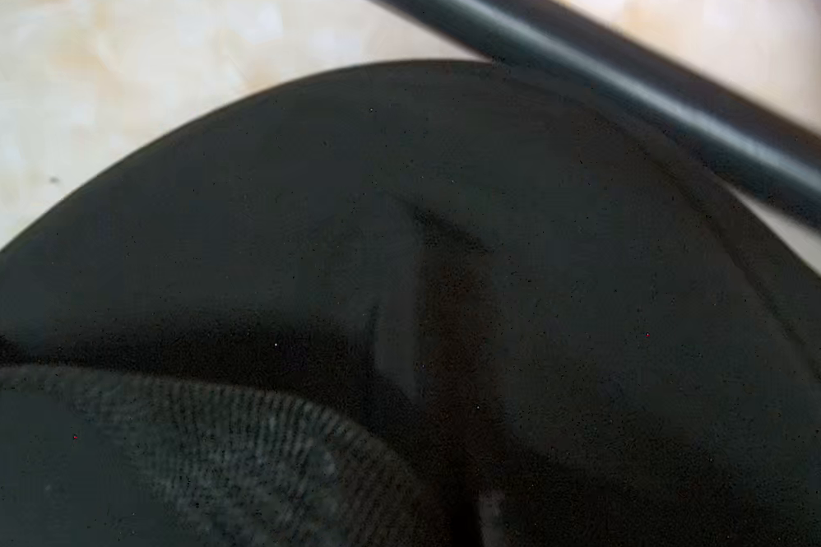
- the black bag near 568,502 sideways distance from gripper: 2.9 centimetres right
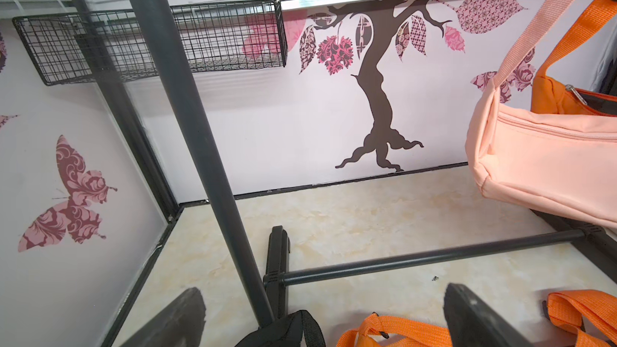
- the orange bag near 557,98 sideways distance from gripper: 30.0 centimetres right
